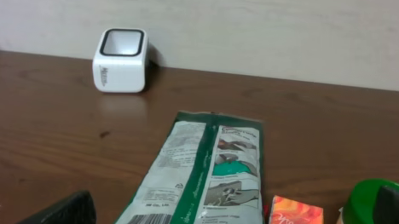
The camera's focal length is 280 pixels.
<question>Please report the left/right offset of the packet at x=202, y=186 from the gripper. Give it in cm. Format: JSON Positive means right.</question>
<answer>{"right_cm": -2.9}</answer>
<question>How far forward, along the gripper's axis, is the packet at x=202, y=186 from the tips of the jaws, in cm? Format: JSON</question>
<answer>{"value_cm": 15.6}</answer>
